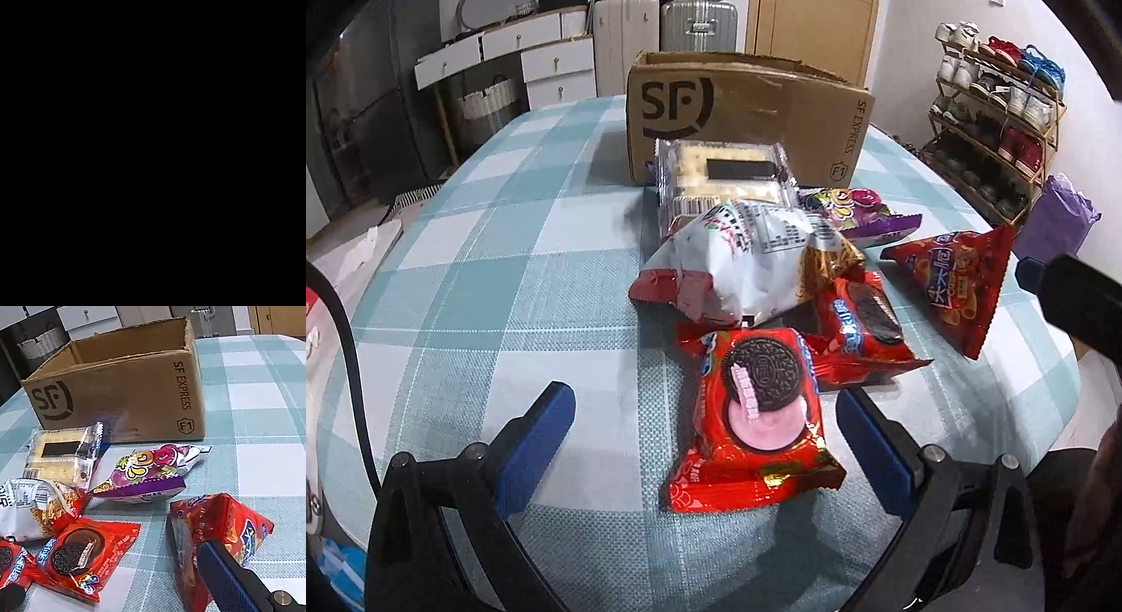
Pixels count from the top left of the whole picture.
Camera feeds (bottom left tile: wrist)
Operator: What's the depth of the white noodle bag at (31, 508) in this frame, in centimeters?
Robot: Its depth is about 21.6 cm.
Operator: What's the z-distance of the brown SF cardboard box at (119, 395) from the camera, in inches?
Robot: It's 12.4 in away.
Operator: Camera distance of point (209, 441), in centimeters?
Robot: The depth is 33.8 cm.
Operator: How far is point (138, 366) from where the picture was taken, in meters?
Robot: Roughly 0.286 m from the viewpoint.
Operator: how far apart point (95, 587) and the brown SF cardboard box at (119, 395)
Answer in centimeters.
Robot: Best guess: 21.4 cm.
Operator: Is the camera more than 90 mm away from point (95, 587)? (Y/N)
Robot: Y
